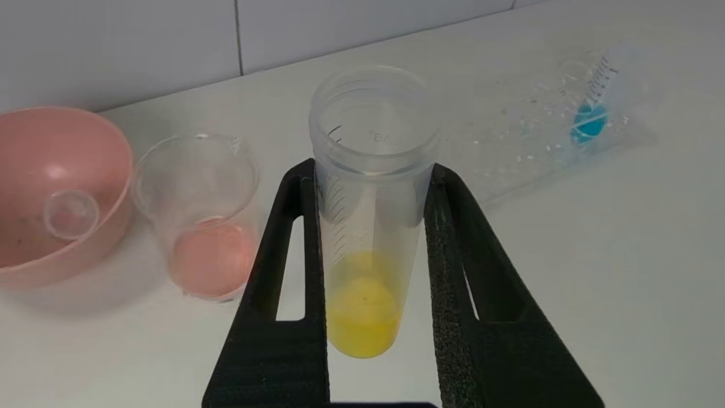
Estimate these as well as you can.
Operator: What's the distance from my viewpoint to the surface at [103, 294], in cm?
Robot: About 35.1 centimeters.
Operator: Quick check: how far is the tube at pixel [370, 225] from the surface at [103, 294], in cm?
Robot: About 31.7 centimeters.
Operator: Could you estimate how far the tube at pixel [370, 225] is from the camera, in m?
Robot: About 0.117 meters.
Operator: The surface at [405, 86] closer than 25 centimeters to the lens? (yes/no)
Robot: Yes.
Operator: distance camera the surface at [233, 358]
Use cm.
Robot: About 7.3 centimeters.
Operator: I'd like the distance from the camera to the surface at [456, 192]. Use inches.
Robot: About 4.5 inches.
